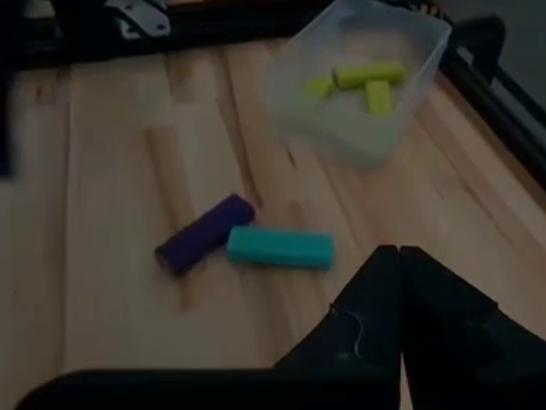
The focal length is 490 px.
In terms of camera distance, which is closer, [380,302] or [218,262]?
[380,302]

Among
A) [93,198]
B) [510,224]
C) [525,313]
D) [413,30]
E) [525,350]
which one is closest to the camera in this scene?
[525,350]

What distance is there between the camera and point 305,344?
6.5cm

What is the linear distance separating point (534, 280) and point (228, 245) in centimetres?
22.7

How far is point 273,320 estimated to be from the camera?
331mm

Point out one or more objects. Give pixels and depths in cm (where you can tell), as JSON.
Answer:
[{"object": "cyan block", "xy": [279, 248], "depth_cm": 35.3}, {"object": "clear tray", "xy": [425, 54]}]

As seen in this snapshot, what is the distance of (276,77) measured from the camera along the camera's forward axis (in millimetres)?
430

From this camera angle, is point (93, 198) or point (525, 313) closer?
point (525, 313)

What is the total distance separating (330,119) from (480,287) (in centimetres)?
18.2

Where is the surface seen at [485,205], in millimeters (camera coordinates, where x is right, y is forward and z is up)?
(179, 388, -1)

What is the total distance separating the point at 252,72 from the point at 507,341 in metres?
0.500

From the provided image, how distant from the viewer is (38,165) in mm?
444

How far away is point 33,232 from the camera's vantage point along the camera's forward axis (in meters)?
0.395

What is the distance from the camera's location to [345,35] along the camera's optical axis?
1.746 feet

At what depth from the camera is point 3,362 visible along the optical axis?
1.069 feet

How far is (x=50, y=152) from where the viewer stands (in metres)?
0.455

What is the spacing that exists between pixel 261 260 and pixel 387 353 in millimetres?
299

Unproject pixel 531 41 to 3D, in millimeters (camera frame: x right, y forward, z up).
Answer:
(1231, 2126, 781)
